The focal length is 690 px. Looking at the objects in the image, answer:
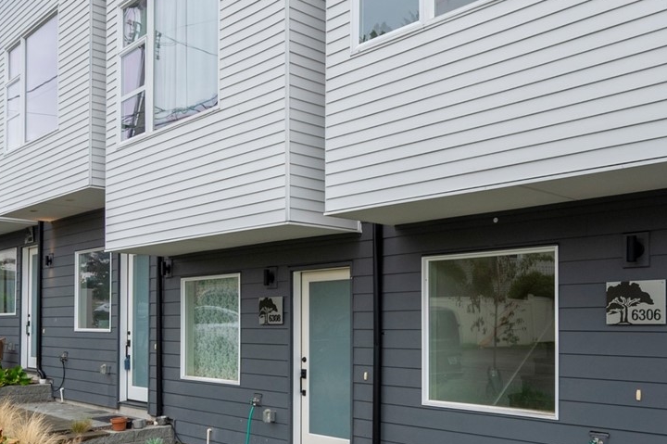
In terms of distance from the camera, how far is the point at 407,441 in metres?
6.08

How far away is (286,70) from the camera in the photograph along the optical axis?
22.0 feet

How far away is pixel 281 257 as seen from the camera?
7564mm

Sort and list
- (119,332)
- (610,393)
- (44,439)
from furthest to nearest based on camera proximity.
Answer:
(119,332) → (44,439) → (610,393)

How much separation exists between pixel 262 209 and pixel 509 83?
2679 mm

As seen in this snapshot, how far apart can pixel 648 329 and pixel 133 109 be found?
660 cm

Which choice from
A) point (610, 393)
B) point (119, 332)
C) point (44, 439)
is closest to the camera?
point (610, 393)

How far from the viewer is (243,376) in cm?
784

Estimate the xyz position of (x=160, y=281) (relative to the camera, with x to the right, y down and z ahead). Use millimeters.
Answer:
(-2350, 836, 9179)

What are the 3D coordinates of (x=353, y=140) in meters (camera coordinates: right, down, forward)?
(0.16, -0.66, 6.03)

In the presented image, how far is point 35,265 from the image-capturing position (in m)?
12.3

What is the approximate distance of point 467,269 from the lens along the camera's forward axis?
597 cm

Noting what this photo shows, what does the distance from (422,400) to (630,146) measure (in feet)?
9.37

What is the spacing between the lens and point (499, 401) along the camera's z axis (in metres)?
5.53

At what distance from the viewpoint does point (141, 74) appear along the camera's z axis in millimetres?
8755

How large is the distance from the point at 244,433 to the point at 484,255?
12.0 feet

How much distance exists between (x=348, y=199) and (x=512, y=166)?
5.17 ft

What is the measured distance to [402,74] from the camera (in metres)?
5.73

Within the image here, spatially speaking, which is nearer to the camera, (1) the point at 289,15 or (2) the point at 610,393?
(2) the point at 610,393

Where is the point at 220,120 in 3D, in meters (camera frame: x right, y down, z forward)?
(-1.20, -1.01, 7.34)

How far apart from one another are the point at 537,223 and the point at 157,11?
5537 millimetres

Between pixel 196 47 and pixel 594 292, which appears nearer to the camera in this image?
pixel 594 292

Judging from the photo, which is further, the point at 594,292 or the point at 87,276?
the point at 87,276
